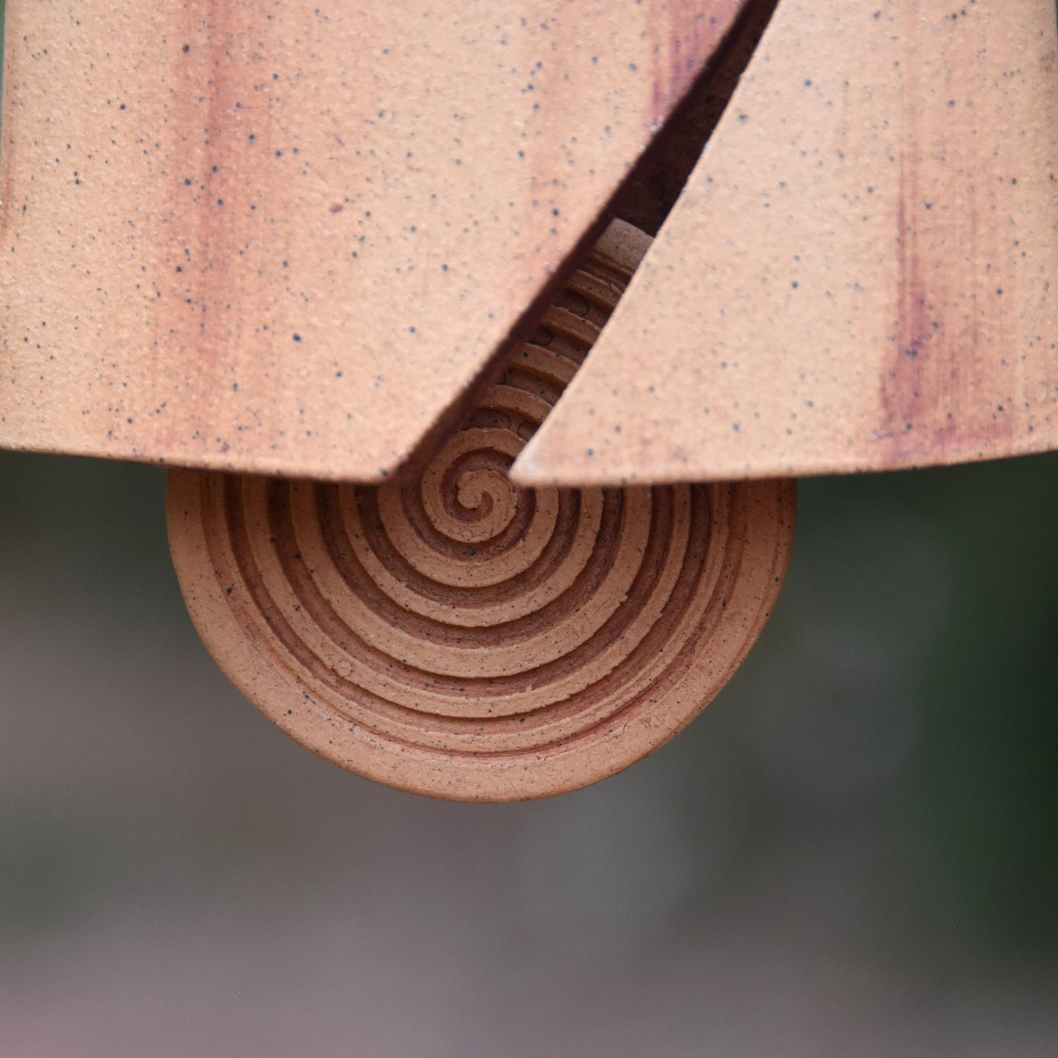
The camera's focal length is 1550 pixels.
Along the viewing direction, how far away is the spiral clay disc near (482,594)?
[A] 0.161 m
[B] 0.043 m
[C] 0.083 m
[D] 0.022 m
[A]
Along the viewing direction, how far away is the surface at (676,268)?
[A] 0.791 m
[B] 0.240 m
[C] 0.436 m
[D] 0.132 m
[D]
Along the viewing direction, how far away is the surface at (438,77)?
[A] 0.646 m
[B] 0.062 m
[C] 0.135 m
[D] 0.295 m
[C]
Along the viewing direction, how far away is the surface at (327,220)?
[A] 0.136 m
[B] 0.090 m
[A]
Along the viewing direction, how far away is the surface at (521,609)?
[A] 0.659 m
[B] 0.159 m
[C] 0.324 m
[B]
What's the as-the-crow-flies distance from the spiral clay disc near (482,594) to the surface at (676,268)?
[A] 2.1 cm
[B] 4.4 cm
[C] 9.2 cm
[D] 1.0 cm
[B]
